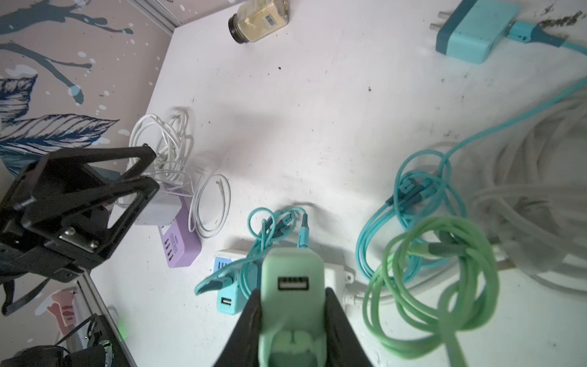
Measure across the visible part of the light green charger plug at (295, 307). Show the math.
True span: about 2.4 cm
Edge pixels: (261, 307), (324, 307)
Apparent span = 324 - 261 = 63 px
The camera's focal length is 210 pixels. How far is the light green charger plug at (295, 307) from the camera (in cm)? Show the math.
Distance = focal length * true span / apparent span = 210 * 2.4 / 63 = 8.0 cm
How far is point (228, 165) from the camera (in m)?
0.358
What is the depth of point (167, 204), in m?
0.334
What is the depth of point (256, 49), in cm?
38.4
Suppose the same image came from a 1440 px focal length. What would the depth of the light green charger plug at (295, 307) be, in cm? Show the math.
Distance = focal length * true span / apparent span = 1440 * 2.4 / 63 = 54.9 cm
